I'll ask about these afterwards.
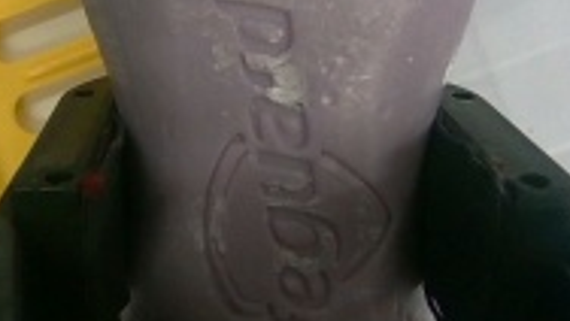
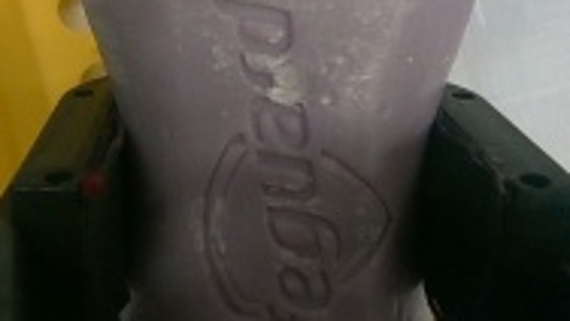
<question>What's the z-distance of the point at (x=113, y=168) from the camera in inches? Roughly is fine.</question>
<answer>3 inches</answer>
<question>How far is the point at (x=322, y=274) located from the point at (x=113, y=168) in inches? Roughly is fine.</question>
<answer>1 inch</answer>
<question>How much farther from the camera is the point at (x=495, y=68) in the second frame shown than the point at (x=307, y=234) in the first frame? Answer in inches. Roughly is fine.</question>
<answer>4 inches</answer>
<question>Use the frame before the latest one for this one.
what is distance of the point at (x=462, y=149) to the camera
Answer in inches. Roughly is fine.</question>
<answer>3 inches</answer>
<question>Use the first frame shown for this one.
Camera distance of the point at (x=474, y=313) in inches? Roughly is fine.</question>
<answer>3 inches</answer>
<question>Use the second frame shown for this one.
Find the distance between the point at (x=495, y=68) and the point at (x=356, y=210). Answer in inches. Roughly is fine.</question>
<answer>4 inches</answer>
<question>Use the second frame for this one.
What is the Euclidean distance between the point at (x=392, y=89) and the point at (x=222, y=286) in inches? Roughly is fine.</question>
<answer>1 inch</answer>
